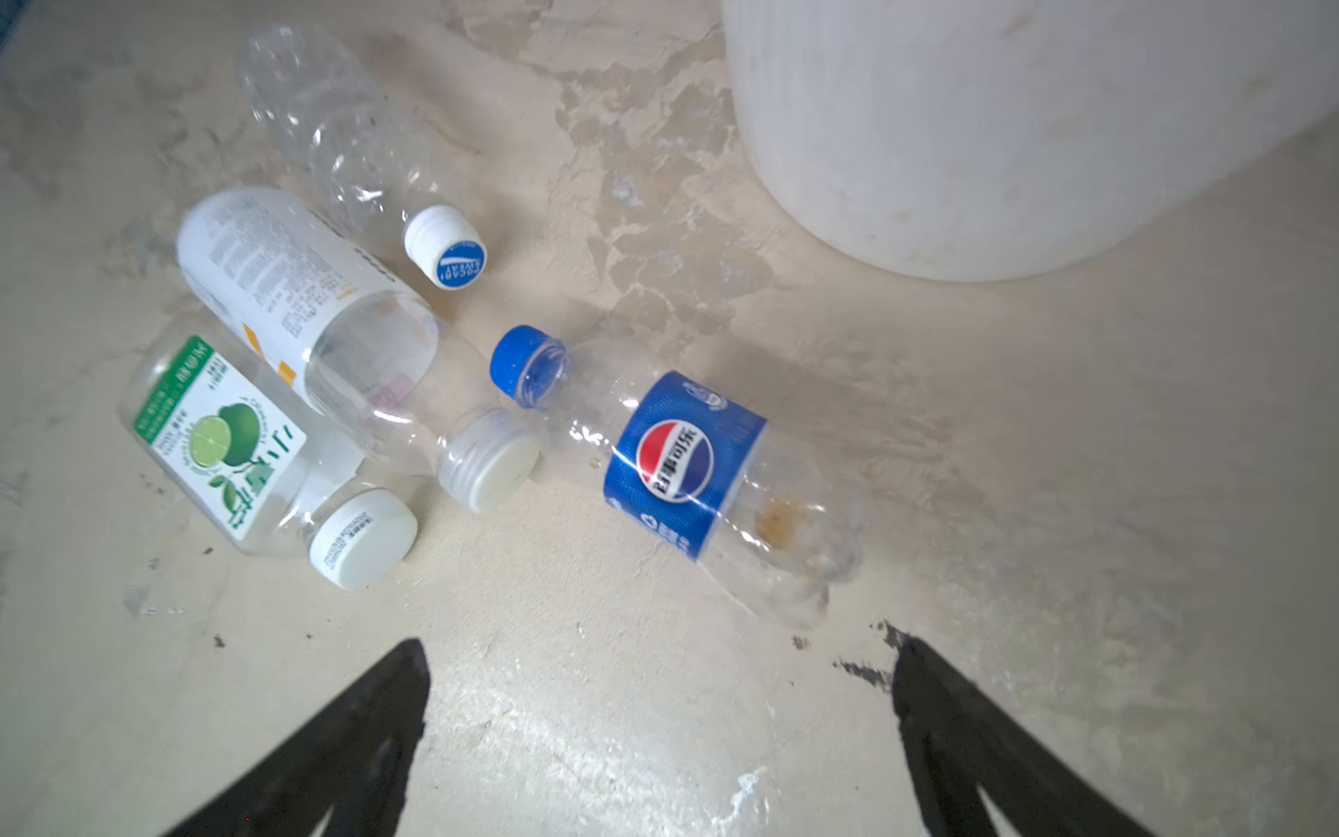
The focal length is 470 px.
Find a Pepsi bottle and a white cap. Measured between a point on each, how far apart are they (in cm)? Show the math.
Pepsi bottle: pixel (722, 483), depth: about 15.7 cm
White cap: pixel (365, 536), depth: about 20.0 cm
Difference in the image plane: about 14.9 cm
Depth difference = 20.0 - 15.7 = 4.3 cm
Straight-line distance = sqrt(difference in the image plane^2 + depth difference^2) = sqrt(14.9^2 + 4.3^2) = 15.5 cm
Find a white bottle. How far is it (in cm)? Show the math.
Pixel: (332, 321)
Edge pixels: (194, 208), (522, 482)
Span in the image = sqrt((522 - 194)^2 + (482 - 208)^2) = 427 px
Real span: about 18.8 cm
Distance = focal length * real span / span in the image = 470 * 18.8 / 427 = 20.7 cm
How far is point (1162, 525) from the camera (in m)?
0.182
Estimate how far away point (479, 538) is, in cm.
23.0
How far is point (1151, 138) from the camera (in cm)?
12.2
